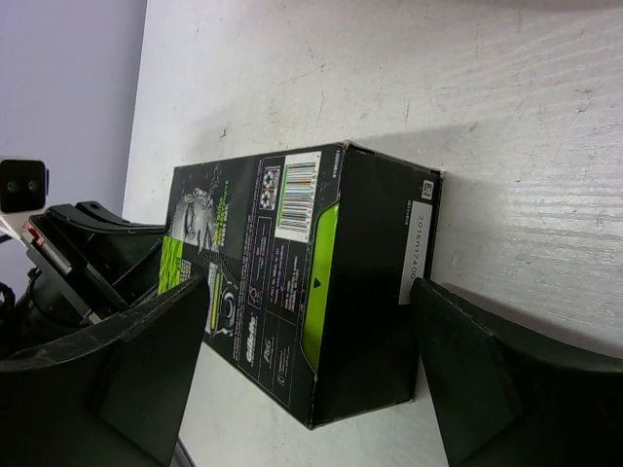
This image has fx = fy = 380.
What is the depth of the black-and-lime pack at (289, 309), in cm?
13.8
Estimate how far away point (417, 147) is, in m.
0.168
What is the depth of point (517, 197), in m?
0.131
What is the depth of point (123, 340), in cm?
8.4
